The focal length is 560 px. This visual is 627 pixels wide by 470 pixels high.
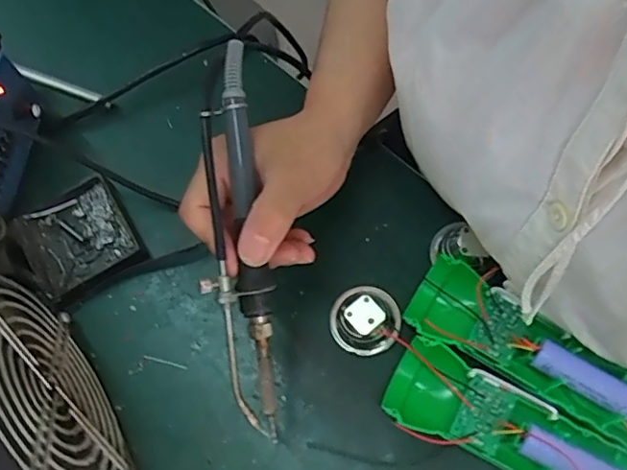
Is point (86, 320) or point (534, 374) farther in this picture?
point (86, 320)

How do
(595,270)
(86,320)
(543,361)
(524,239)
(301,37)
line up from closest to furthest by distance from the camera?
(595,270) < (524,239) < (543,361) < (86,320) < (301,37)

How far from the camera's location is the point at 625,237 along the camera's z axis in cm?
23.9

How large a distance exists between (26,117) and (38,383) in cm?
20.8

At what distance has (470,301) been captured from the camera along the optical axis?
355 mm

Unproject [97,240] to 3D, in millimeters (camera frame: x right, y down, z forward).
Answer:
(-153, 4, 387)

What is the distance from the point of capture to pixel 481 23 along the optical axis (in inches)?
10.38

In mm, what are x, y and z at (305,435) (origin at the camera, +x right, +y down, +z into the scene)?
(-5, 124, 345)

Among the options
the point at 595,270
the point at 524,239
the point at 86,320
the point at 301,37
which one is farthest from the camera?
the point at 301,37

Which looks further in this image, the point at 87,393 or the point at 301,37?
the point at 301,37

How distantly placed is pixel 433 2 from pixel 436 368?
202mm

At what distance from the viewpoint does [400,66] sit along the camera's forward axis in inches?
12.66

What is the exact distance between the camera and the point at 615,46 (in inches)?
8.60

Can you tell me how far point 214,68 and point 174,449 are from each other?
0.944 feet

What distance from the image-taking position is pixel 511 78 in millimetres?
255

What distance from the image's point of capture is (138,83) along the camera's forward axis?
1.391ft

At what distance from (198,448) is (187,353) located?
59 millimetres

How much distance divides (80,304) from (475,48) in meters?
0.296

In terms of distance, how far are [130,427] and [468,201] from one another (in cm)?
24.8

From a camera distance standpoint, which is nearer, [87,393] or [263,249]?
[263,249]

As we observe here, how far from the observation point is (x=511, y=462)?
312 mm

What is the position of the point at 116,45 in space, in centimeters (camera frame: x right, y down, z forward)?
(-25.4, -24.5, 70.8)

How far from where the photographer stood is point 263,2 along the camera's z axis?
1.360 metres
